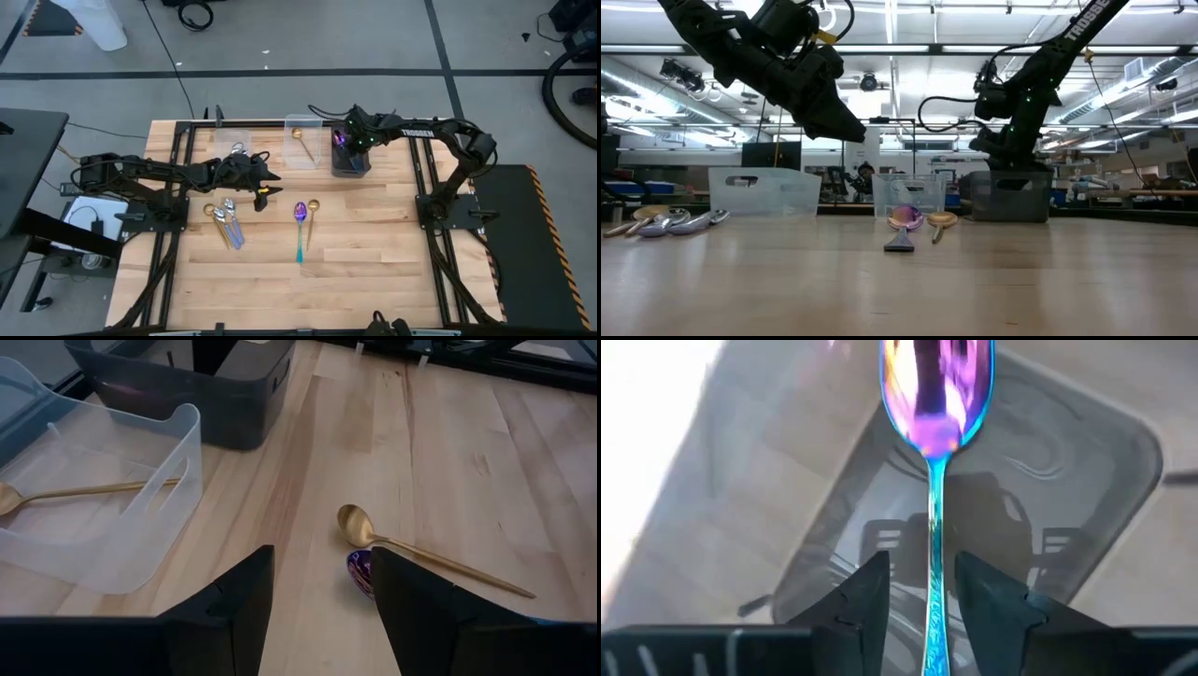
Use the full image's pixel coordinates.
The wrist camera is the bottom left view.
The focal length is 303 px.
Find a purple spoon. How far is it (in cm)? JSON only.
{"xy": [359, 572], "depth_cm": 21.8}
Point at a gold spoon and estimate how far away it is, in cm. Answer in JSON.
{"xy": [355, 526], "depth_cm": 25.5}
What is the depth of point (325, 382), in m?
0.431
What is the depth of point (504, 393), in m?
0.470
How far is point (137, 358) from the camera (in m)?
0.394
